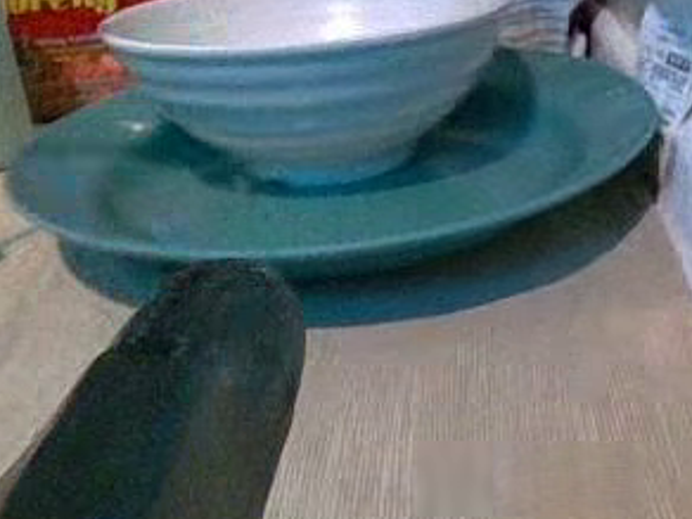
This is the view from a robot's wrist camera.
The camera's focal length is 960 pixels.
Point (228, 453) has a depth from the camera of 8 cm.
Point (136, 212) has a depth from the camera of 36 cm.
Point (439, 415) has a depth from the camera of 23 cm.
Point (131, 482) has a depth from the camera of 7 cm.
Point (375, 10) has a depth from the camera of 44 cm.
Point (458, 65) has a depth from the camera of 33 cm.
